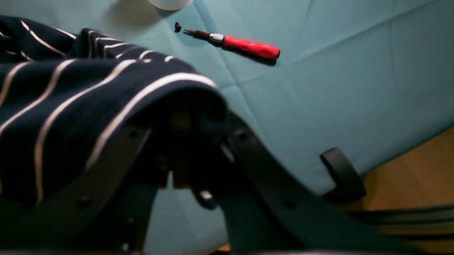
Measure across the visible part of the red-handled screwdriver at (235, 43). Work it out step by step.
Actual span ≈ 14.4 cm
Endpoints: (184, 30), (279, 54)
Span in the image = sqrt((279 - 184)^2 + (54 - 30)^2) = 98 px
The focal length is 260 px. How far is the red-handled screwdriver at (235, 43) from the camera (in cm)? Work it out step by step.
Distance = focal length * actual span / span in the image = 260 * 14.4 / 98 = 38.2 cm
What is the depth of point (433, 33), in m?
0.426
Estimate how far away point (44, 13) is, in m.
0.388
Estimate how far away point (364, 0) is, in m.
0.446
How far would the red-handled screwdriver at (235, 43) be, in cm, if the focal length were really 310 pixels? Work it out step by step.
Distance = focal length * actual span / span in the image = 310 * 14.4 / 98 = 45.6 cm
